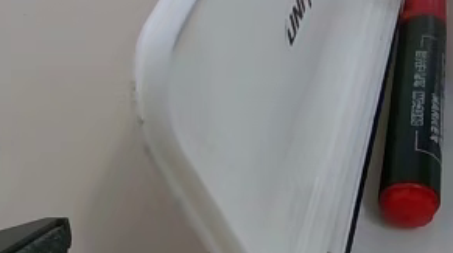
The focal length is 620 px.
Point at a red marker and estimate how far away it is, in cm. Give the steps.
Pixel: (413, 151)
Edge pixels: (391, 101), (442, 104)
Span in the image = √((442 - 391)² + (104 - 101)²) = 51 px
Real span ≈ 1.5 cm
Depth = focal length · real span / span in the image = 620 · 1.5 / 51 = 18.2 cm
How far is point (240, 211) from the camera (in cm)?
12.4
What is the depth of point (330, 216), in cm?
16.3
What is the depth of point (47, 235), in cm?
9.2
